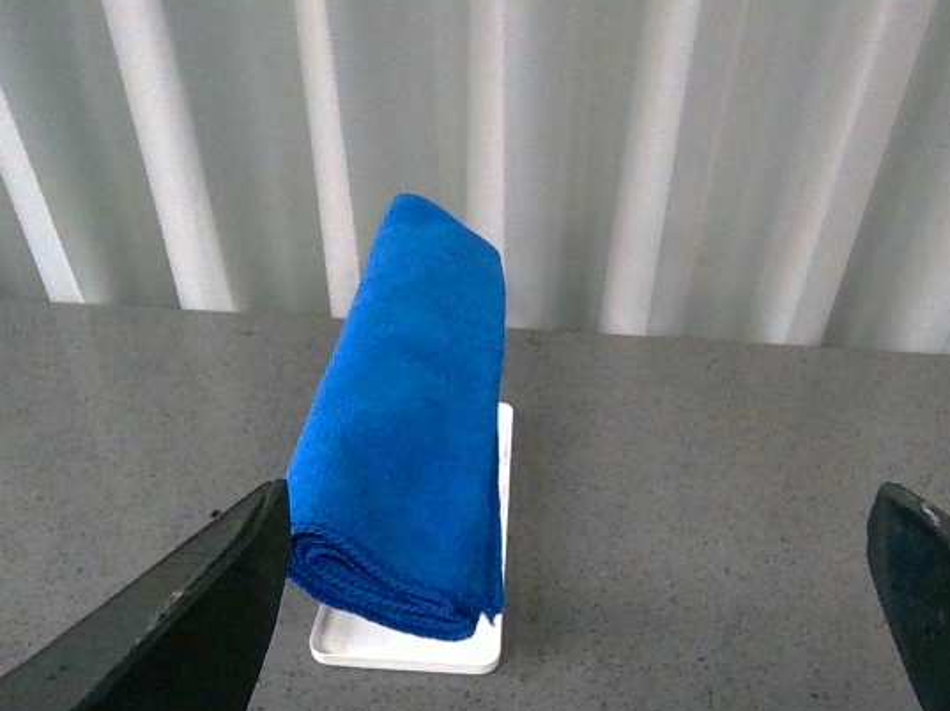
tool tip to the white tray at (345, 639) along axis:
18.7 centimeters.
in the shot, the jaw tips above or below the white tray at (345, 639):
Above.
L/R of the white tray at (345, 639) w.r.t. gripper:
Left.
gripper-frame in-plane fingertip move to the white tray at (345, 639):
Left 10.0 centimeters / down 26.3 centimeters.
